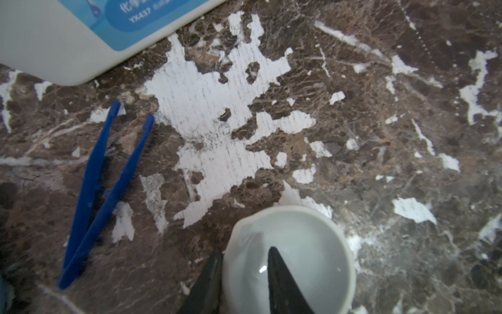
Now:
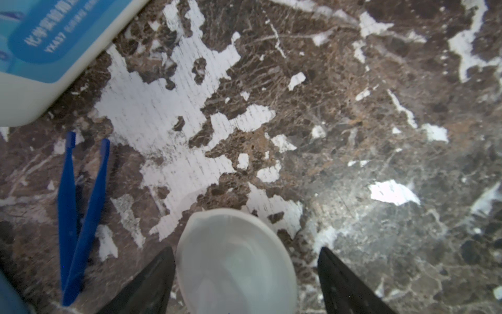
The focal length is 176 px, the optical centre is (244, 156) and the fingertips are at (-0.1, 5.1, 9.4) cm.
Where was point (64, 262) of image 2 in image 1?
[74, 236]
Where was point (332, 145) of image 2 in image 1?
[363, 158]
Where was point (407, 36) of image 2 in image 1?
[428, 80]
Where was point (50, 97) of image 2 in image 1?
[108, 65]
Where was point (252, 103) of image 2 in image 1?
[296, 109]
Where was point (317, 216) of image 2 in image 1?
[344, 223]
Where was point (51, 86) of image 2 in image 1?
[115, 54]
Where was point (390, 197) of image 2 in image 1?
[411, 214]
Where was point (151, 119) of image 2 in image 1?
[199, 105]
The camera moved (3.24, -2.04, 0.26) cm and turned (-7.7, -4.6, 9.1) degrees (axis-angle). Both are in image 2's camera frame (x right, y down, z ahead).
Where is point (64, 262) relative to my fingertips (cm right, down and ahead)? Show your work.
Match in image 1: (74, 236)
Lens distortion: small
With the camera's turn undone = (74, 236) rotated by (7.7, 4.6, -9.1) degrees = (119, 226)
Disparity in x = 119 - 64 = 55 px
Pixels from centre = 119 - 244 = -125 px
Depth = (focal length * move right - pixels from centre * move ahead) / disparity = (176 * 3.24 - (-125) * 0.26) / 55 = (570.24 - (-32.5)) / 55 = 602.74 / 55 = 11.0 cm
Right of the camera: about -11.3 cm
Down from the camera: about 6.2 cm
Offset = (right, down, depth) - fingertips = (-11.3, 6.2, 11.0) - (-0.1, 5.1, 9.4) = (-11.2, 1.1, 1.6) cm
If I closed now, would that point be between the fingertips? no
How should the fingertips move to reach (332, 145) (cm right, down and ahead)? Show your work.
Match in image 1: (363, 158)
Lens distortion: small
With the camera's turn undone = (363, 158) rotated by (7.7, 4.6, -9.1) degrees = (384, 112)
Disparity in x = 384 - 332 = 52 px
Pixels from centre = 384 - 244 = 140 px
Depth = (focal length * move right - pixels from centre * move ahead) / disparity = (176 * 3.24 - 140 * 0.26) / 52 = (570.24 - 36.4) / 52 = 533.84 / 52 = 10.3 cm
Right of the camera = (x - centre x) * depth / focal length = (332 - 244) * 10.3 / 176 = 5.2 cm
Down from the camera = (y - centre y) * depth / focal length = (145 - 156) * 10.3 / 176 = -0.6 cm
Offset = (right, down, depth) - fingertips = (5.2, -0.6, 10.3) - (-0.1, 5.1, 9.4) = (5.3, -5.7, 0.9) cm
If I closed now, would that point be between the fingertips? no
